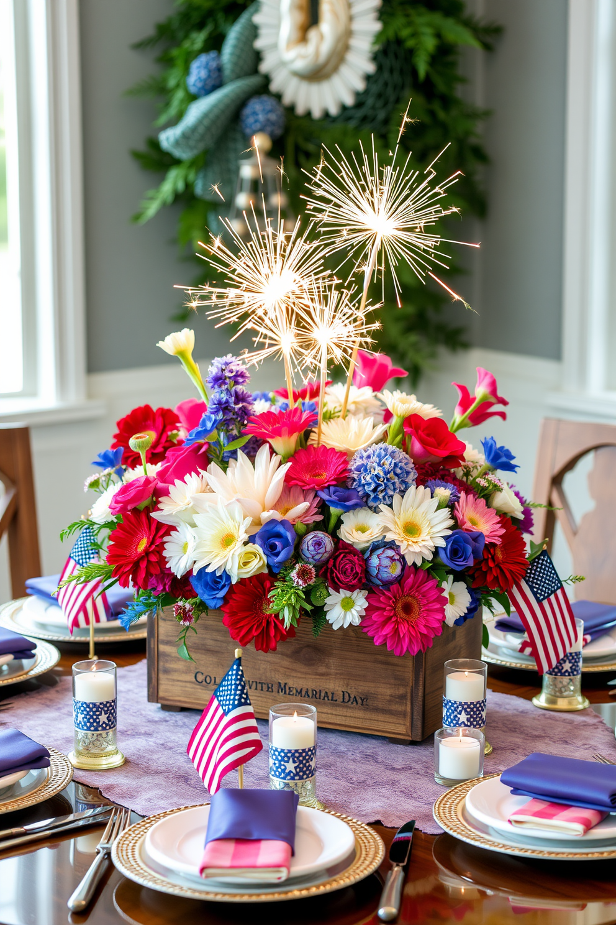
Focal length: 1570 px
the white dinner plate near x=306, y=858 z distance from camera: 1.86 metres.
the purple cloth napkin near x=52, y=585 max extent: 0.20 metres.
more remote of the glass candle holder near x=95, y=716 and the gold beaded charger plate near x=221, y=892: The glass candle holder.
